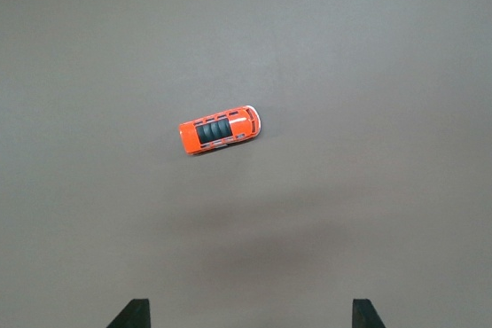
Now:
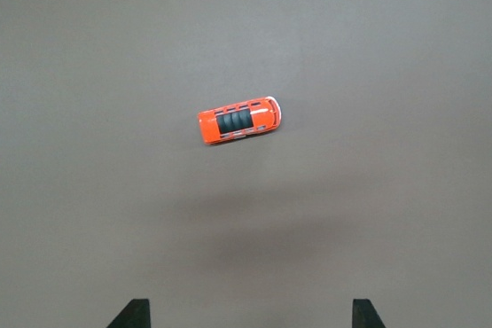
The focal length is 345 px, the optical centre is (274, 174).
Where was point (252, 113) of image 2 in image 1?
[230, 122]
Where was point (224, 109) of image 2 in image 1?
[203, 120]
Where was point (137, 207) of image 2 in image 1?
[126, 219]
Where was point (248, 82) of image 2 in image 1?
[227, 93]
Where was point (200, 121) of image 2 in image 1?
[181, 132]
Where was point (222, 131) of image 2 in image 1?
[202, 141]
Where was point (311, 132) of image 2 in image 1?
[291, 138]
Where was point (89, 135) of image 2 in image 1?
[75, 151]
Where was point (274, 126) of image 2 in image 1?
[253, 134]
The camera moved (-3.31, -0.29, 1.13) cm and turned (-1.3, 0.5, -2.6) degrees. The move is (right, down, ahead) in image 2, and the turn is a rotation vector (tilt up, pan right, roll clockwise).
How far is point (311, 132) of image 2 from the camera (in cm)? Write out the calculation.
Same point in image 1: (291, 138)
Lens distortion: small
Corrected for the turn = (291, 138) rotated by (1.3, -0.5, 2.6) degrees = (290, 131)
Shift in x = 290 − 311 = -21 px
Pixels from centre = 290 − 274 = 16 px
Depth = (focal length × move right − pixels from centre × move ahead) / shift = (345 × (-3.31) − 16 × 1.13) / (-21) = (-1141.95 − 18.08) / (-21) = -1160.03 / (-21) = 55.2 cm
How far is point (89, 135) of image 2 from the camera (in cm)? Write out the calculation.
Same point in image 1: (75, 151)
Lens distortion: small
Corrected for the turn = (75, 151) rotated by (1.3, -0.5, 2.6) degrees = (72, 134)
Shift in x = 72 − 89 = -17 px
Pixels from centre = 72 − 274 = -202 px
Depth = (focal length × move right − pixels from centre × move ahead) / shift = (345 × (-3.31) − (-202) × 1.13) / (-17) = (-1141.95 − (-228.26)) / (-17) = -913.69 / (-17) = 53.7 cm
